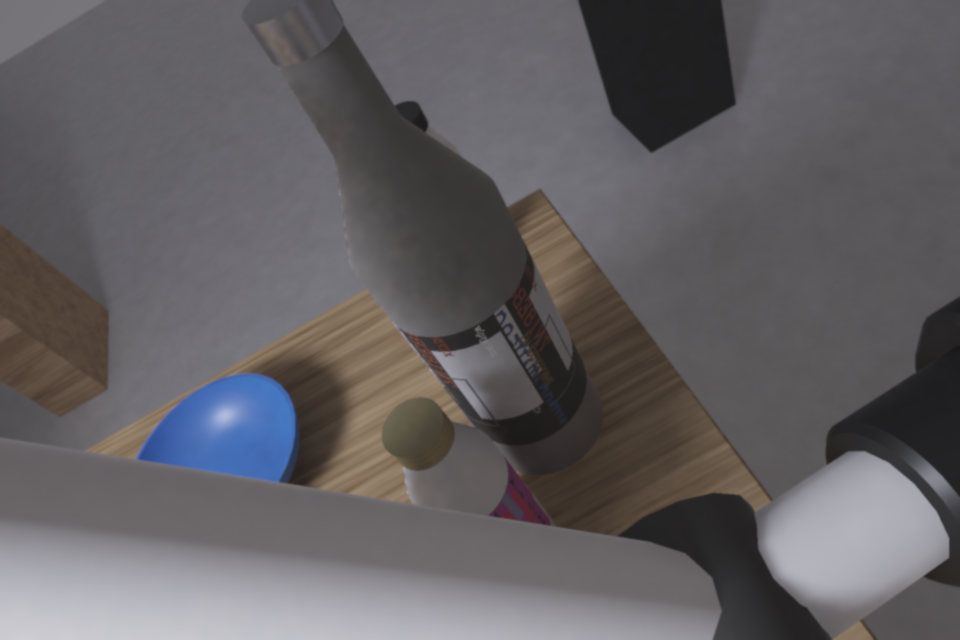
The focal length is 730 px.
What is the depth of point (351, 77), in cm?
26.5
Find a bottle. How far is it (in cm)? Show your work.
Pixel: (437, 249)
Endpoints: (350, 263), (498, 190)
Span in the image = √((498 - 350)² + (263 - 190)²) = 165 px
Real span ≈ 7.3 cm
Distance = focal length × real span / span in the image = 730 × 7.3 / 165 = 32.3 cm
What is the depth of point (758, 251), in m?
1.464
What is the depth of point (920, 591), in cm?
102.3
